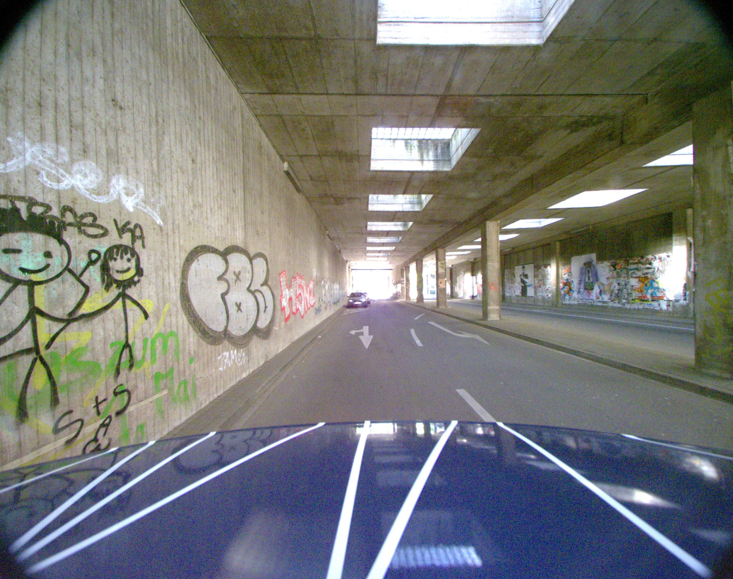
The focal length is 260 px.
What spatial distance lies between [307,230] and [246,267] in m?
5.41

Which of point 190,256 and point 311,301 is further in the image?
point 311,301

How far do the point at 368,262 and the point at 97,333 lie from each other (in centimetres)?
3200

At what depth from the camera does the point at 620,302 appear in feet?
44.3

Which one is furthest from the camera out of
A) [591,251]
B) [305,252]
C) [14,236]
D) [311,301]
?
[591,251]

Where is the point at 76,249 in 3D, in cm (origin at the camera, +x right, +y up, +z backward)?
(-216, 32, -190)

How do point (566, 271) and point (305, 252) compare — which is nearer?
point (305, 252)

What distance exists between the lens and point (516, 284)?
22.9 m

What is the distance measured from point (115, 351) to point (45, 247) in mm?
940

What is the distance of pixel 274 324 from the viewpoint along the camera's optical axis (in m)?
5.93

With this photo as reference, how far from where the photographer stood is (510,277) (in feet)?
78.3

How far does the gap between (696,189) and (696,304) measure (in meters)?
1.70

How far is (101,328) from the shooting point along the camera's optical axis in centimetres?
207

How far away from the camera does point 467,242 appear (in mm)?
18780

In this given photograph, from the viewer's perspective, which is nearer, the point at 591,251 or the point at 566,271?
the point at 591,251

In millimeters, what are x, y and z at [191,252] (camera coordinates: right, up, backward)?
(-2188, 493, -3185)

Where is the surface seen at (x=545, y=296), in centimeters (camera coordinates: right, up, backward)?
(1324, -34, -1919)

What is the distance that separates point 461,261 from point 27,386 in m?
36.2

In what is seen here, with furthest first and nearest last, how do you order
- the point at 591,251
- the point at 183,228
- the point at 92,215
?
the point at 591,251, the point at 183,228, the point at 92,215

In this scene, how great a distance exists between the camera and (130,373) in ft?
7.63

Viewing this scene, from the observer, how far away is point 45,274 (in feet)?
5.63

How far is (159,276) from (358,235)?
43.6 feet

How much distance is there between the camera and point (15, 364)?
1.57 meters
